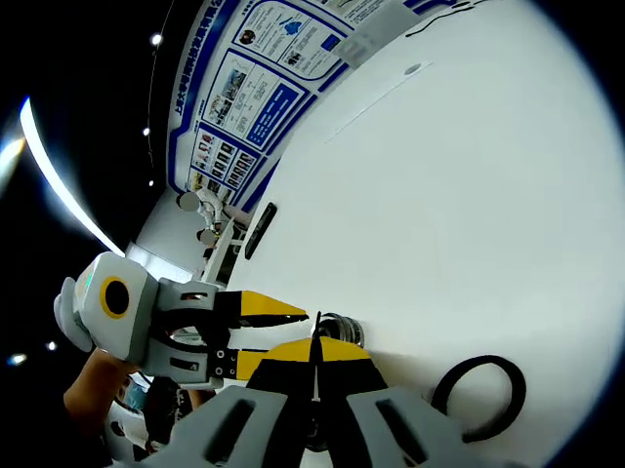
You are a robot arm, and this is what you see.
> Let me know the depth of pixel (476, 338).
0.07 m
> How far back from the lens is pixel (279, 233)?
0.39 m
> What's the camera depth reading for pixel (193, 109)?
2.01 m
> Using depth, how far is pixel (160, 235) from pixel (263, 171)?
2.70 m
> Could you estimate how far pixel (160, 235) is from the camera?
3.46 m
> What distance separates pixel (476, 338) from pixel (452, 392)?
0.03 m
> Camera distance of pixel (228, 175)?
3.14 m
